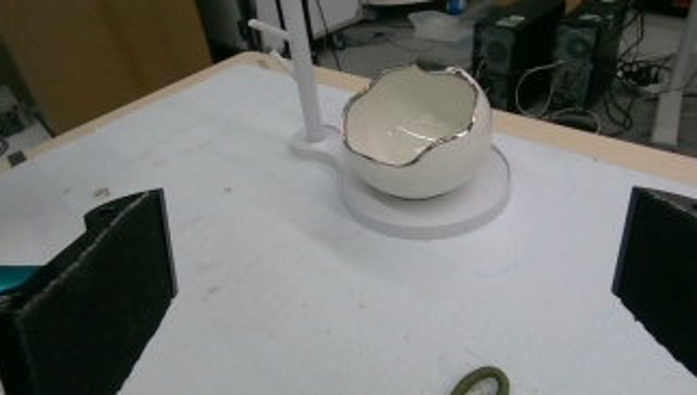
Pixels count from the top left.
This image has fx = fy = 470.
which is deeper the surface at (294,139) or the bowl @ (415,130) The surface at (294,139)
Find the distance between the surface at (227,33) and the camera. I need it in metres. 2.510 metres
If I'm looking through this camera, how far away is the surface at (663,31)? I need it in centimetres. 219.9 centimetres
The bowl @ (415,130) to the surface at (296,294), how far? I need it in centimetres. 19.7 centimetres
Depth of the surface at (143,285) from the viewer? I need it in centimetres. 7.9 centimetres
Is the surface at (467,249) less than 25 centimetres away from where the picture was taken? No
